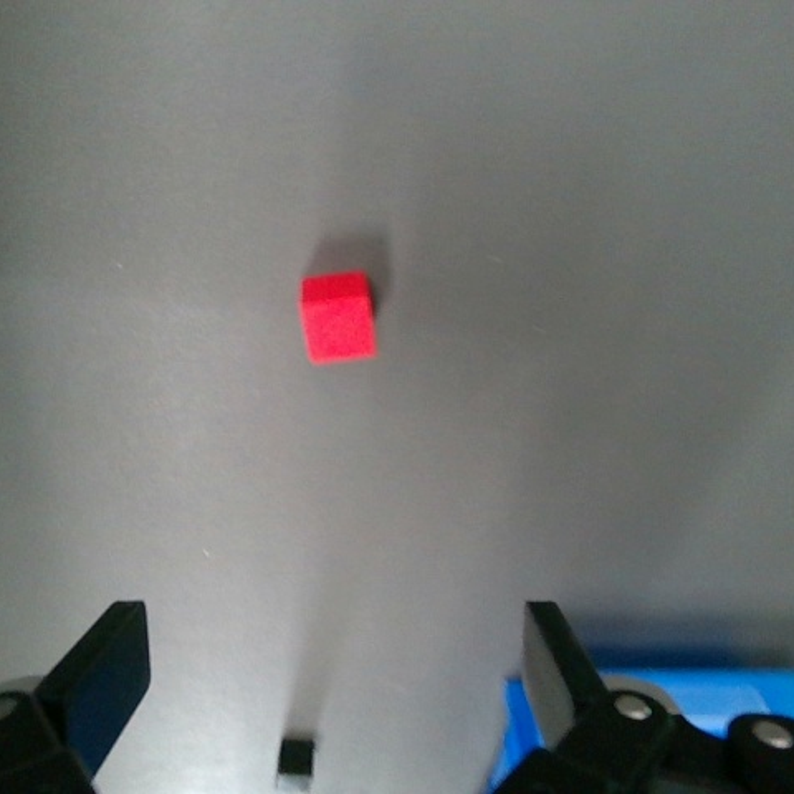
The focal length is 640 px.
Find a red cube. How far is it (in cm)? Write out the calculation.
Pixel: (336, 298)
Opposite edges: (332, 273), (342, 360)
Size in the image = √((342 − 332)² + (360 − 273)²) = 88 px
Physical size ≈ 4.7 cm
Distance from the camera = focal length × physical size / size in the image = 640 × 4.7 / 88 = 34.2 cm
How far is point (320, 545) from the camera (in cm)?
46.6
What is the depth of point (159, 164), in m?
0.32
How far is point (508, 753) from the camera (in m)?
0.58
